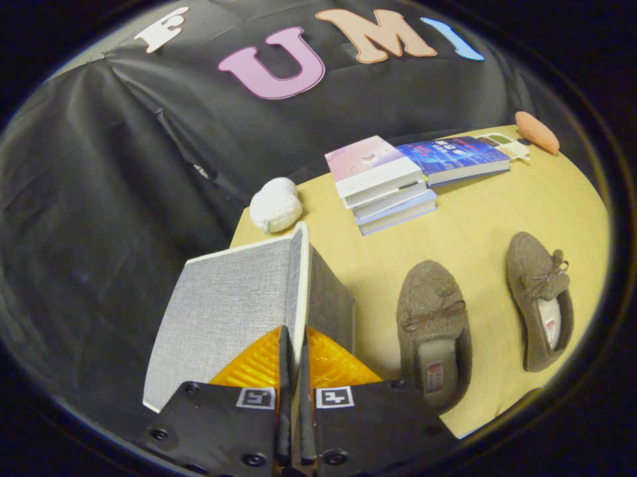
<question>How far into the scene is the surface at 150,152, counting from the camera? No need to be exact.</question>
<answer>I'd estimate 48 cm.</answer>
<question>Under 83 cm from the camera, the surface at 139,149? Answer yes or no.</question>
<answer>yes</answer>
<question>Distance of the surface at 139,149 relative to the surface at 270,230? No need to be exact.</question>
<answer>They're about 53 cm apart.</answer>
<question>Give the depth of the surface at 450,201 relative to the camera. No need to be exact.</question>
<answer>I'd estimate 39 cm.</answer>
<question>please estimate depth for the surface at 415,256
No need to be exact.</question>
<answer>I'd say 35 cm.</answer>
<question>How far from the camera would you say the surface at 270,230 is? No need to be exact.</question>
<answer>Somewhere near 51 cm.</answer>
